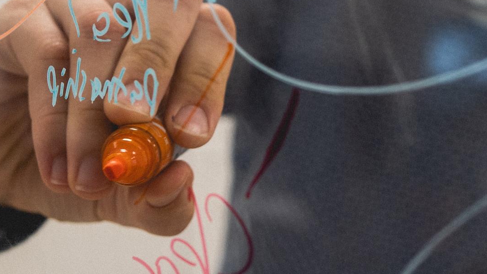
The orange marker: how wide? 0.7 in
